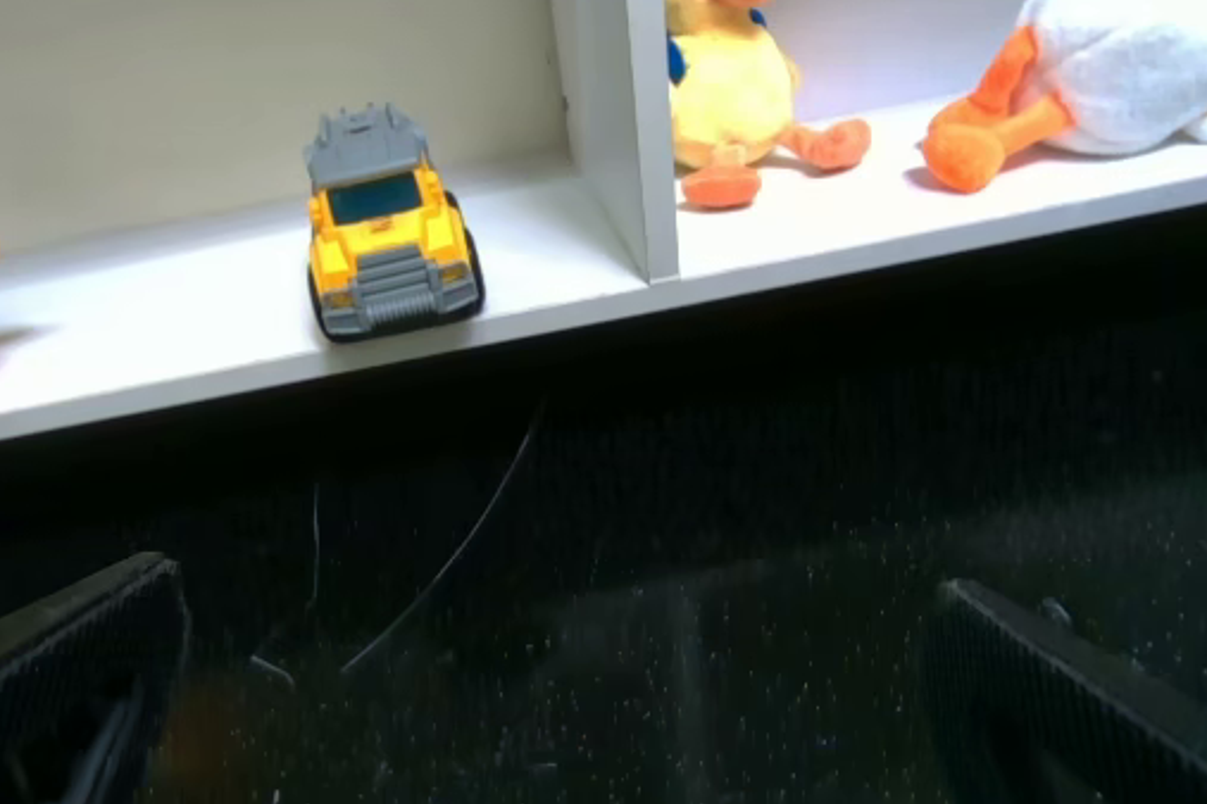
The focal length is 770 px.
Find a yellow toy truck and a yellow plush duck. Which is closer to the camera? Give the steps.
Yellow toy truck: pixel (394, 279), depth ≈ 26.6 cm
Yellow plush duck: pixel (732, 67), depth ≈ 34.1 cm
Comparison: 26.6 < 34.1
Closer: yellow toy truck
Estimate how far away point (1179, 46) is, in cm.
29.3
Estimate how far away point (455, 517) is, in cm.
34.8
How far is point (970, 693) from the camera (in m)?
0.09
